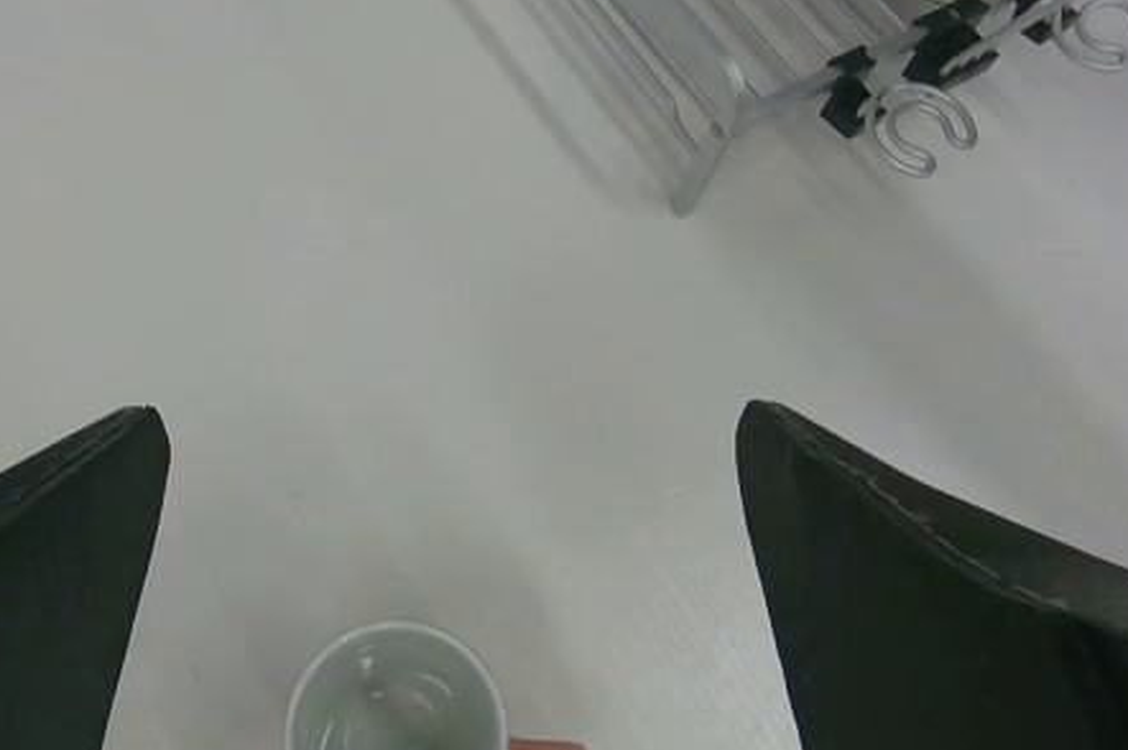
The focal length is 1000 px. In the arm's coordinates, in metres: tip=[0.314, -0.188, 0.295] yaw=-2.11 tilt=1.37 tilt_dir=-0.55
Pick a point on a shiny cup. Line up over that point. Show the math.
Shiny cup: pixel (404, 748)
Where the gripper would land: (430, 649)
Gap right in the picture: about -0.008 m
Gap up in the picture: about -0.025 m
Picture right, in the arm's axes = (cos(yaw), sin(yaw)) = (cos(-2.11), sin(-2.11)) = (-0.513, -0.858)
Picture up, in the arm's axes = (-sin(yaw), cos(yaw)) = (0.858, -0.513)
Move = gap right * picture right + gap up * picture up = -0.008 * (-0.513, -0.858) + (-0.025) * (0.858, -0.513) = (-0.017, 0.020) m
Goal = tip + move = (0.314, -0.188) + (-0.017, 0.020) = (0.297, -0.168) m
Length of the move = sqrt((-0.017)^2 + 0.020^2) = 0.026 m
Lined up before the move (within 0.02 m)? 0.026 >= 0.02, so no
